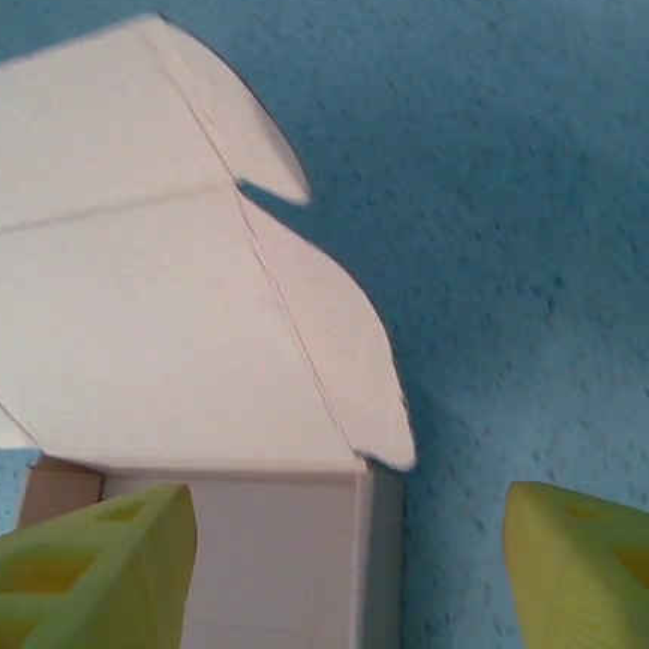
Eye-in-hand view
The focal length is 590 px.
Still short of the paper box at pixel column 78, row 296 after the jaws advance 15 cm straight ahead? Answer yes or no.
No.

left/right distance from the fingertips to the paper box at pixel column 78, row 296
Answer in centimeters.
Left by 7.9 cm.

